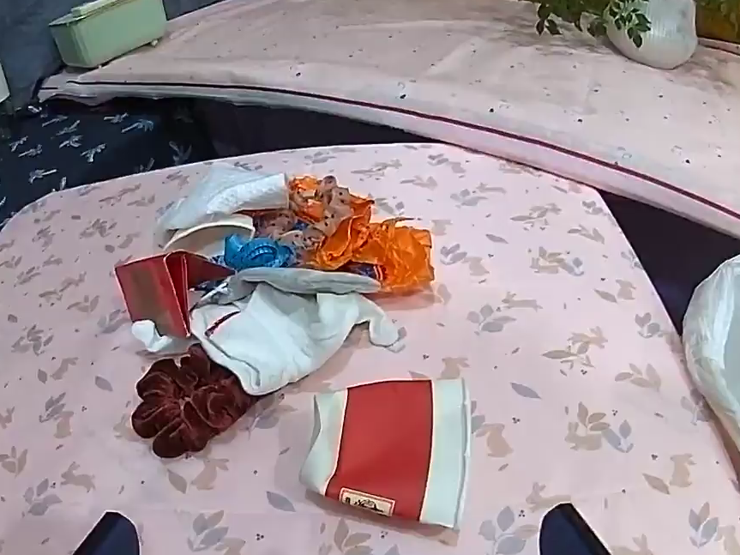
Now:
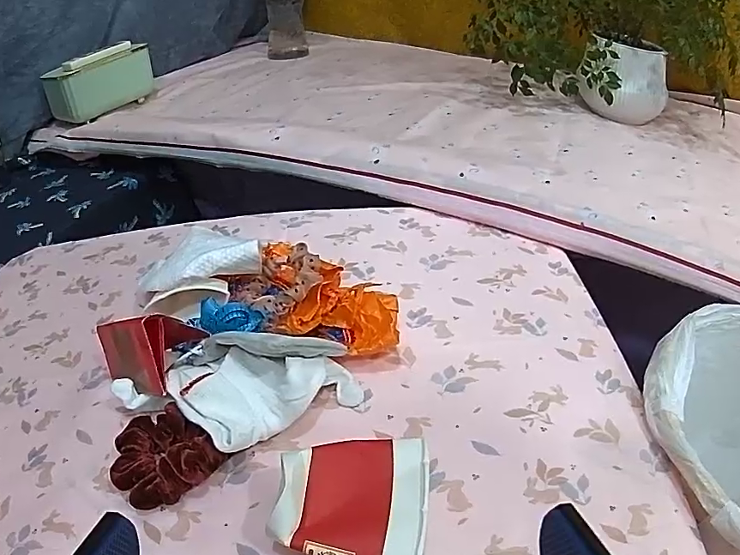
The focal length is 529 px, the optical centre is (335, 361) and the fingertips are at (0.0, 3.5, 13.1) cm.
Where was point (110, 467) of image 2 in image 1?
[131, 414]
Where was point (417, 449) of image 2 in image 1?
[456, 390]
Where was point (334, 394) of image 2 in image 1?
[367, 332]
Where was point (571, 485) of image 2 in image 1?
[613, 431]
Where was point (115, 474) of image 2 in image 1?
[137, 422]
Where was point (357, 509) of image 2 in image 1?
[396, 454]
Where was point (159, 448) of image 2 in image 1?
[183, 392]
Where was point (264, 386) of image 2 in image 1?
[294, 325]
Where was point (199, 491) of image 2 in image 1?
[226, 436]
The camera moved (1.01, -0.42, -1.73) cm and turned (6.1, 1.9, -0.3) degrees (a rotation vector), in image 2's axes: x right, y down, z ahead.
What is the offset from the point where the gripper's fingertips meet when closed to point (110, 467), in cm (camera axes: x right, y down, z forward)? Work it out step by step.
Match in image 1: (131, 414)
Lens distortion: too large to triangulate
Depth ≈ 31.8 cm
Right of the camera ≈ -14.7 cm
Down from the camera ≈ 6.9 cm
Offset = (right, down, depth) − fingertips = (-14.7, 6.9, 31.8) − (0.0, 3.5, 13.1) = (-14.7, 3.4, 18.7) cm
Would closing now pinch that exact spot? no
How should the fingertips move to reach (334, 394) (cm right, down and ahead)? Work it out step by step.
Match in image 1: (367, 332)
Lens distortion: small
Without the rotation = (367, 332) rotated by (-6.1, -1.9, 0.3) degrees = (349, 389)
Disparity in x = 349 − 334 = 15 px
Pixels from centre = 349 − 335 = 14 px
Depth = (focal length × move right − pixels from centre × move ahead) ÷ disparity = (529 × 1.01 − 14 × (-1.73)) ÷ 15 = (534.29 − (-24.22)) ÷ 15 = 558.51 ÷ 15 = 37.2 cm
Right of the camera = (x − centre x) × depth ÷ focal length = (334 − 335) × 37.2 ÷ 529 = -0.1 cm
Down from the camera = (y − centre y) × depth ÷ focal length = (394 − 361) × 37.2 ÷ 529 = 2.3 cm
Offset = (right, down, depth) − fingertips = (-0.1, 2.3, 37.2) − (0.0, 3.5, 13.1) = (-0.1, -1.2, 24.1) cm
Would closing now pinch that exact spot? no
